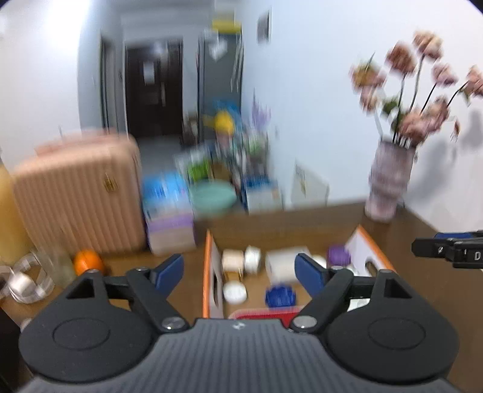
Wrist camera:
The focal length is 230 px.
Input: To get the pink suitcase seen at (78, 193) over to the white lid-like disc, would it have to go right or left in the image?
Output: right
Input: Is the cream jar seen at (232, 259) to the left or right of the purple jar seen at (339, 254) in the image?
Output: left
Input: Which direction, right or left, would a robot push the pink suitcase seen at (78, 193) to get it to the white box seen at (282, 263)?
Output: right
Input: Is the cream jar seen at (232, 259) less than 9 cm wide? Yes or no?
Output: yes
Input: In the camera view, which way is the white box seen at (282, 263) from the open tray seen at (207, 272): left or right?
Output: right
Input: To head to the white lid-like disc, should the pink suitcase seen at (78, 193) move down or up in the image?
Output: down
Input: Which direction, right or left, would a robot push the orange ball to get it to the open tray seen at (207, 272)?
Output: right
